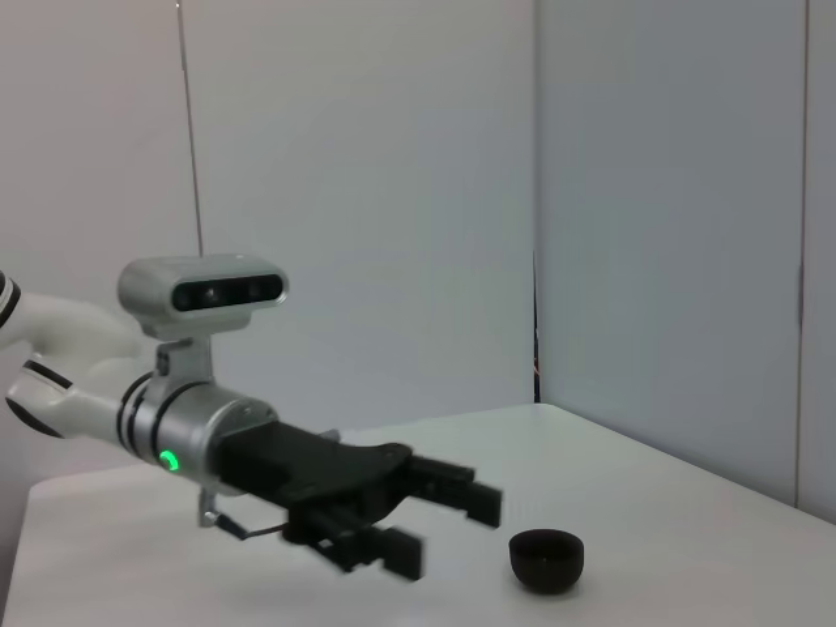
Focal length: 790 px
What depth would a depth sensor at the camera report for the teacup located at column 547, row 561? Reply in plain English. Estimated at 51.0cm.
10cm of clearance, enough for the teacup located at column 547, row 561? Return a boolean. True
